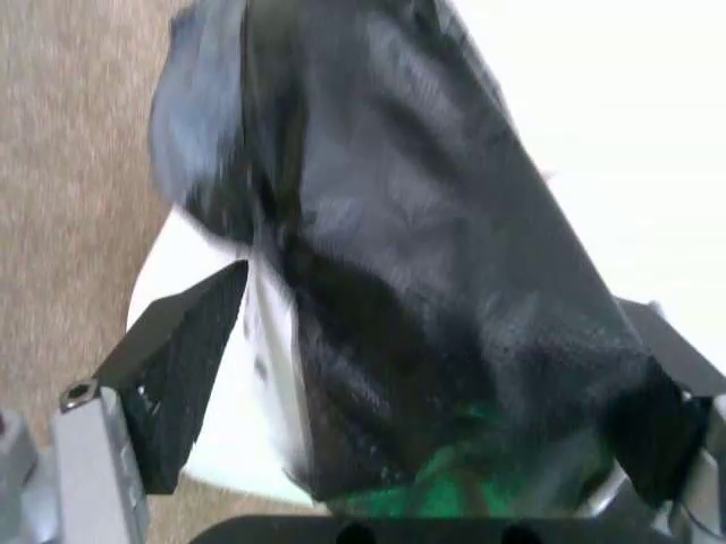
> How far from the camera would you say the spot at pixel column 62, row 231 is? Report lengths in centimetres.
About 28.5cm from the camera.
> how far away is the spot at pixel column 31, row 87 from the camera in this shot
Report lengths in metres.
The spot at pixel column 31, row 87 sits about 0.295m away.
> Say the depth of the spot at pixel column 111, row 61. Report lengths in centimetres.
34.7cm.
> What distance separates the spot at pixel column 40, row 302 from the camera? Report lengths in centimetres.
It's 26.5cm away.
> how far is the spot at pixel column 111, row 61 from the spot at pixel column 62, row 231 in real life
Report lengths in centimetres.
Roughly 14.3cm.
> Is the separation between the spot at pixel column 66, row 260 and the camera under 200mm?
No.
